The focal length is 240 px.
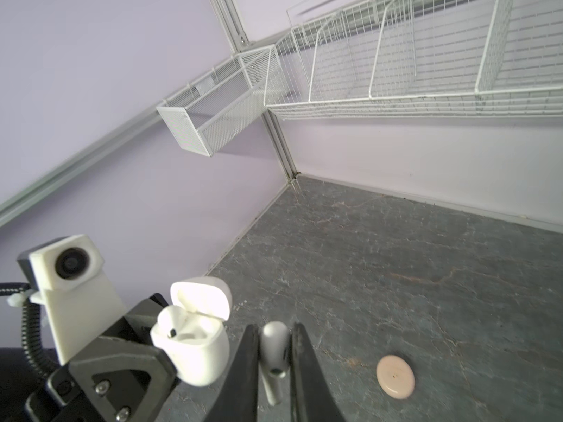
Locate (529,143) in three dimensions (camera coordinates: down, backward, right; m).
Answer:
(-0.101, -0.392, 0.393)

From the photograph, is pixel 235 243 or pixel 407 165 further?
pixel 235 243

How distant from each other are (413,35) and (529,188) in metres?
0.320

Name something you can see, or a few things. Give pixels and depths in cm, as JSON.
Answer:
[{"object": "glossy white flip-lid charging case", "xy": [191, 351], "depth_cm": 11.8}, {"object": "small white stemmed earbud", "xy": [273, 351], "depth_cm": 9.1}]

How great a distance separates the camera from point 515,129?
39.4cm

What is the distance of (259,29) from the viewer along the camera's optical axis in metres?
0.575

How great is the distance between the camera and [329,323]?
45.0 centimetres

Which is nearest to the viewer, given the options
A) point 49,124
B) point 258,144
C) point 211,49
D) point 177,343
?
point 177,343

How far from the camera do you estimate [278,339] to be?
0.092 metres

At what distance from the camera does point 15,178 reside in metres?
0.391

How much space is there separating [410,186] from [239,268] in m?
0.472

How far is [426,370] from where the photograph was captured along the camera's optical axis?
0.357 meters

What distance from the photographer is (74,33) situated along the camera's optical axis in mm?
412

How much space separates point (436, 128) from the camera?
0.475 m

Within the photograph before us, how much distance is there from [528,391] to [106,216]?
0.739 metres

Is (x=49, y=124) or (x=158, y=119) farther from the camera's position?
(x=158, y=119)

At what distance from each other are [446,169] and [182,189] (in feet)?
2.007

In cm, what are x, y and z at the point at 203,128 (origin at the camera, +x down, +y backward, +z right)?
(-15.3, -45.9, -15.6)
